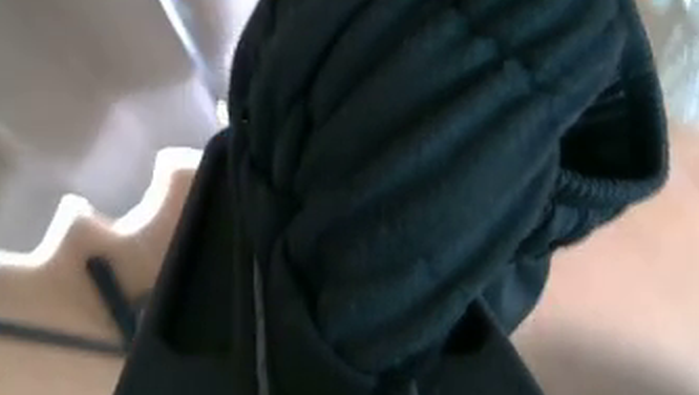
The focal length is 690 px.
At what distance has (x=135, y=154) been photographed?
112.9 centimetres

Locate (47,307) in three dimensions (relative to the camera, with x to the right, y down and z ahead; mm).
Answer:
(-560, 206, 1197)

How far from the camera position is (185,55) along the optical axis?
909 millimetres

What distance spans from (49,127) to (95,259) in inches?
15.43

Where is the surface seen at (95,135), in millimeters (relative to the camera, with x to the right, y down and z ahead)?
(-385, -94, 984)

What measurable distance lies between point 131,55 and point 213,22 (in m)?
0.118

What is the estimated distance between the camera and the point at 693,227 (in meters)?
1.205

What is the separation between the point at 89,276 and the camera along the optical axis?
1.181 m

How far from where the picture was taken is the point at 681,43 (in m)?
0.993

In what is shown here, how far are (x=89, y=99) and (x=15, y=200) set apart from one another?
24.2cm

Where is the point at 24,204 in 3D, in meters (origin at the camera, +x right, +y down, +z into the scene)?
(-0.537, 0.013, 1.057)

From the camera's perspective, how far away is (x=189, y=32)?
865mm

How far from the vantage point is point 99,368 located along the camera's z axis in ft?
3.813

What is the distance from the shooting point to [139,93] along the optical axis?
97.7 centimetres

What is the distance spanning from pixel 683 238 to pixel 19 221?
1098mm

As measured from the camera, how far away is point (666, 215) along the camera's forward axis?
1212mm
